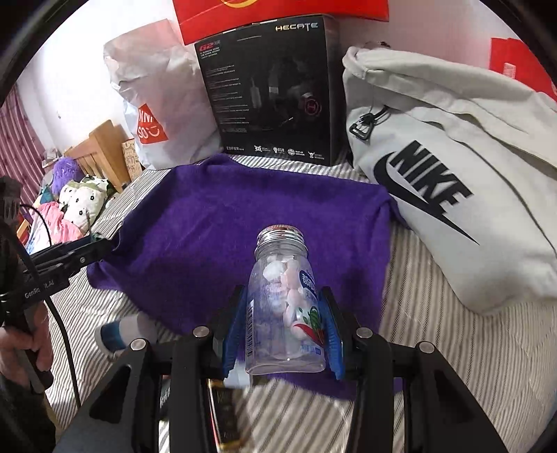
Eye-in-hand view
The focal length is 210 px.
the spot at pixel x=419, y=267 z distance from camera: 19 centimetres
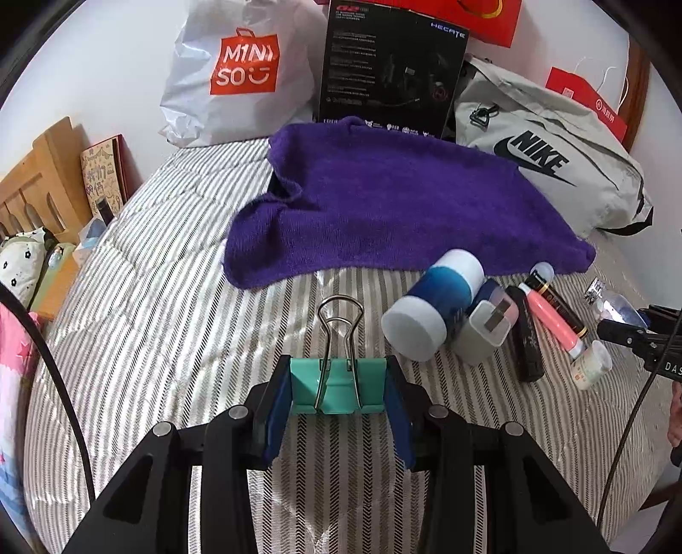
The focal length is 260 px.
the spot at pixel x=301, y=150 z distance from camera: 27 centimetres
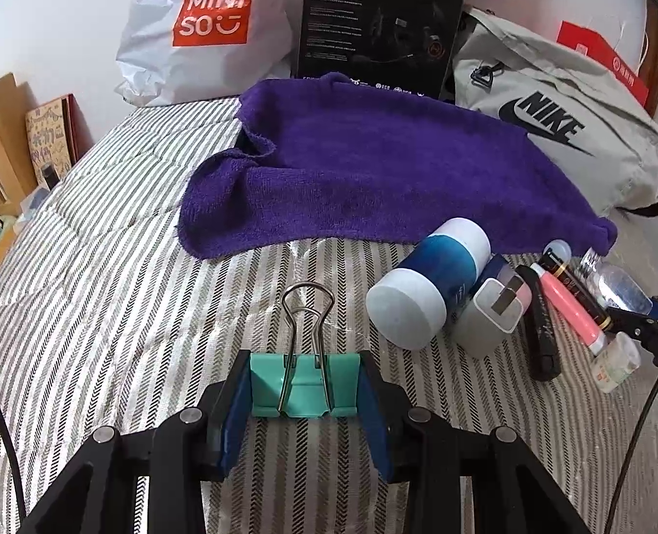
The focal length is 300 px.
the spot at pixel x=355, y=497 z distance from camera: 9 centimetres
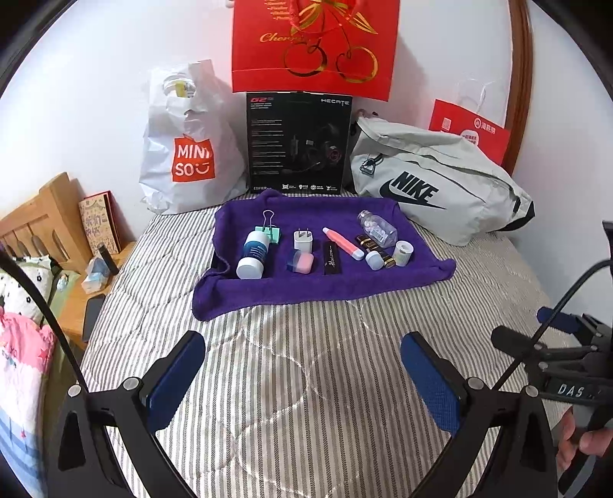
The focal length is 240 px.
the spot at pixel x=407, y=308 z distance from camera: 31 centimetres
